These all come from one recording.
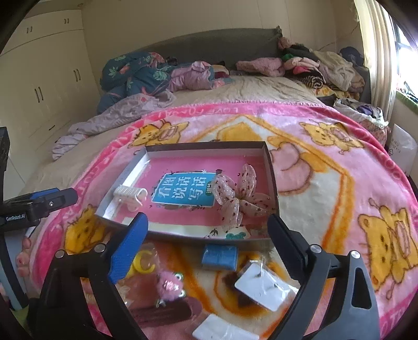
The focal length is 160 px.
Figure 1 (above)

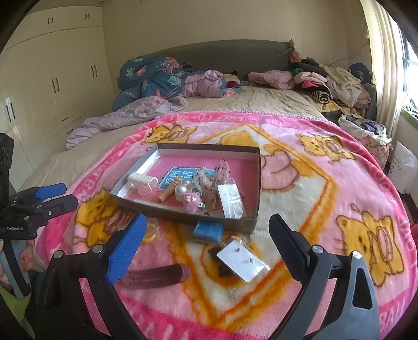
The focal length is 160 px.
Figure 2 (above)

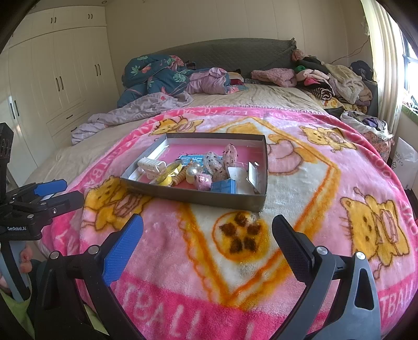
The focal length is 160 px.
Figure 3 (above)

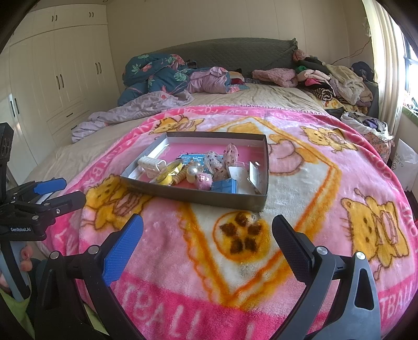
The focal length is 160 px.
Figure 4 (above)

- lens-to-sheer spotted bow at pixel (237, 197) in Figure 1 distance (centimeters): 25.0
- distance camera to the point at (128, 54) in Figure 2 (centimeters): 188.2
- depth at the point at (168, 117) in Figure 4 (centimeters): 66.4
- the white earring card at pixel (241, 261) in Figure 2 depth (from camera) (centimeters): 19.7
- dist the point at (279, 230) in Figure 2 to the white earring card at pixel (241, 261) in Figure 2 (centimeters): 13.8
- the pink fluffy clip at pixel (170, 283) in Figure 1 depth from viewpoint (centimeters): 14.9
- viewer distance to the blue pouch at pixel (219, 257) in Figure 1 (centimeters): 17.5
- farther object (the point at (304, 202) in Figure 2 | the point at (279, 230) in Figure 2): point at (304, 202) in Figure 2
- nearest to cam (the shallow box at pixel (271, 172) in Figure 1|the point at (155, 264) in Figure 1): point at (155, 264) in Figure 1
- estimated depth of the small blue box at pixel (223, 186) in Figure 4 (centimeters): 26.4
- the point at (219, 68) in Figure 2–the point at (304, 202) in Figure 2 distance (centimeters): 193.8
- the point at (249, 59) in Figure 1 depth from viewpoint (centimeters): 146.5
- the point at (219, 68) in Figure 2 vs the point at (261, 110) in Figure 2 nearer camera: point at (261, 110) in Figure 2
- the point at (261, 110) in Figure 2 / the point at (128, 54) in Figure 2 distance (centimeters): 250.2
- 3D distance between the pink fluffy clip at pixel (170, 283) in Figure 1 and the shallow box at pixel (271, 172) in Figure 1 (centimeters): 23.0
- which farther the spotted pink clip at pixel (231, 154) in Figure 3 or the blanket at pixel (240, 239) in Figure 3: spotted pink clip
